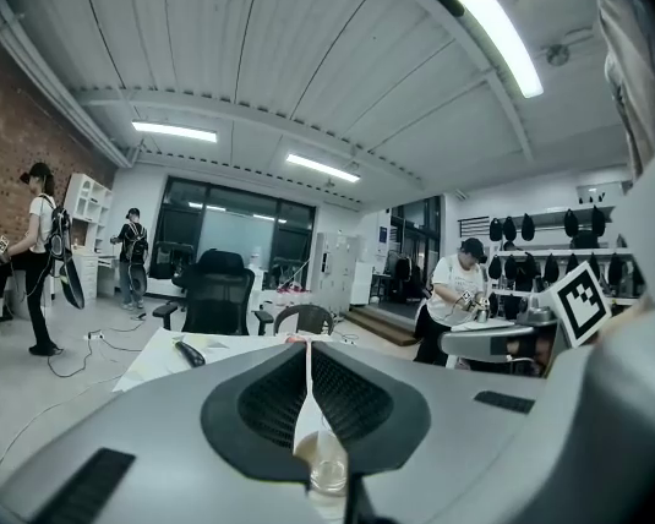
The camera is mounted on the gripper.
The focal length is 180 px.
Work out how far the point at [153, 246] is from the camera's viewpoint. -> 283.8 cm
